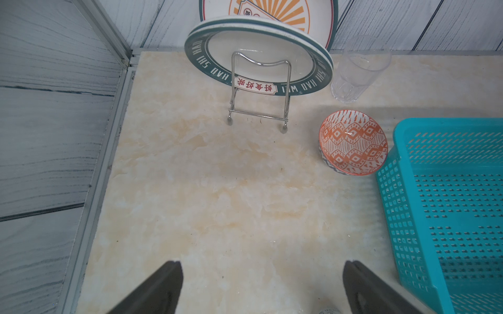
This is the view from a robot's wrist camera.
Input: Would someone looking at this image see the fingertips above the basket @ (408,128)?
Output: No
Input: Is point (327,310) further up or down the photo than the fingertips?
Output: Down
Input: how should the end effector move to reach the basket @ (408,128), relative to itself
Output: Right: 21.4 cm, up: 2.1 cm and forward: 18.4 cm
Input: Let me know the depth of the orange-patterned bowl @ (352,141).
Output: 33.9 cm
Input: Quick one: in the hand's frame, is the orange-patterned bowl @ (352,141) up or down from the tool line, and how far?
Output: Down: 2.5 cm
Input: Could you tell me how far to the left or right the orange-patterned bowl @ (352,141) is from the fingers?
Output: Right: 18.3 cm
